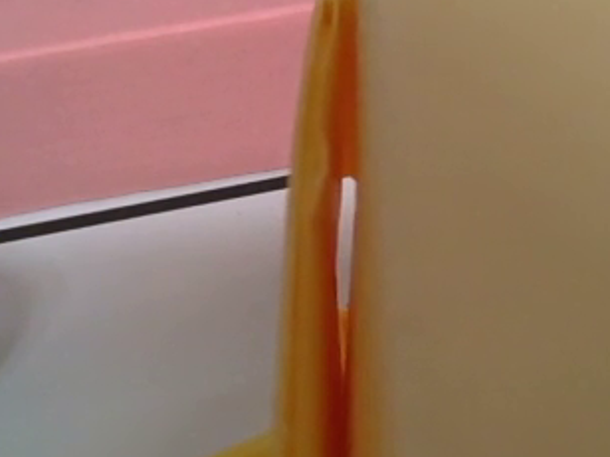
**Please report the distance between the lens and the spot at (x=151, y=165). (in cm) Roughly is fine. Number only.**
17

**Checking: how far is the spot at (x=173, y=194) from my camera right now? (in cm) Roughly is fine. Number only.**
18

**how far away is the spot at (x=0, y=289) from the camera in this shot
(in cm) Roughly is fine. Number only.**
16

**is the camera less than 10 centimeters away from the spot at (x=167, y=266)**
Nope

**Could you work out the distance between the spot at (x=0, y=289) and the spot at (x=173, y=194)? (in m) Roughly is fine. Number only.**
0.04

